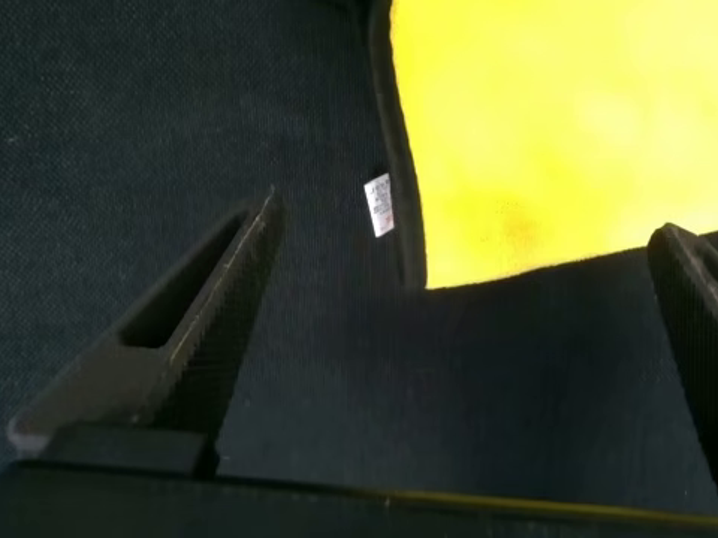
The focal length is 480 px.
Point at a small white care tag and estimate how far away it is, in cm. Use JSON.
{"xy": [379, 187], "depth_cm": 20.6}
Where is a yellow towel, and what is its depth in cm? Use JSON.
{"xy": [614, 117], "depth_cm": 20.6}
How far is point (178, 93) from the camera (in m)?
0.187
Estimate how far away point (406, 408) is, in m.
0.227
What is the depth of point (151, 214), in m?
0.194
